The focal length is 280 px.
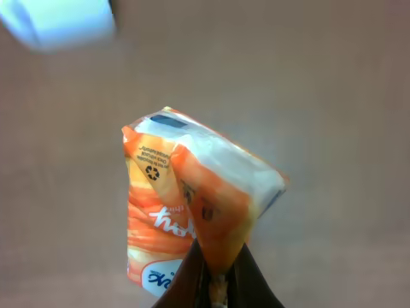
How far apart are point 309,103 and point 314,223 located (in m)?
0.100

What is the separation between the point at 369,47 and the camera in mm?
243

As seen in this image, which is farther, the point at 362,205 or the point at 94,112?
the point at 94,112

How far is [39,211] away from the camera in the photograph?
227mm

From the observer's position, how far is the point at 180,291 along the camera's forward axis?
0.200 ft

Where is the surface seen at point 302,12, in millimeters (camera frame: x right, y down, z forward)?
(94, -135, 258)

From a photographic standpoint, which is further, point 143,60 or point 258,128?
point 143,60

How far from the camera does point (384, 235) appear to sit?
201mm

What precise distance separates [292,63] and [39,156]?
23.3 centimetres

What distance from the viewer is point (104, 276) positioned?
0.211 m

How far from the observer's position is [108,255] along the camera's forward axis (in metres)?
0.214

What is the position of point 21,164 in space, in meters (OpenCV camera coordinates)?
(-0.153, 0.009, 0.239)

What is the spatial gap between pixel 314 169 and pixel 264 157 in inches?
1.59

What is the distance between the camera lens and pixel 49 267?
0.707 feet

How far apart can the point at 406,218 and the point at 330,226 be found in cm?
5.9

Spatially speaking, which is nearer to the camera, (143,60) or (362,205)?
(362,205)

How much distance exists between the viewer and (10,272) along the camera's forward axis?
0.712ft

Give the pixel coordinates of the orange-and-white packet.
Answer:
(197, 205)
